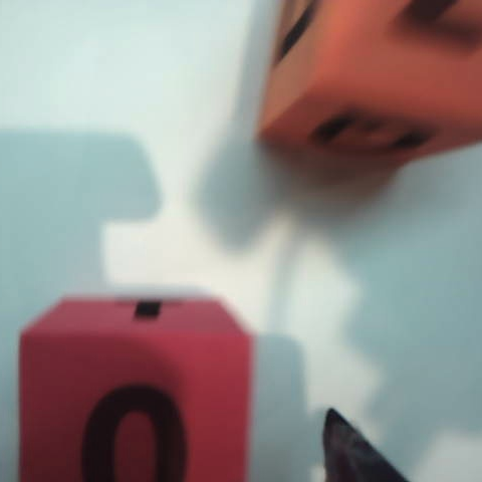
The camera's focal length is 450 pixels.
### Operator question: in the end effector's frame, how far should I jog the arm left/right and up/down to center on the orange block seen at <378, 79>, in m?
0.049 m right and 0.062 m up.

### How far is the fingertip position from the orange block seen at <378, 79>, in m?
0.088 m.

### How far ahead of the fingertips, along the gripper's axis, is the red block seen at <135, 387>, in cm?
0.6 cm.

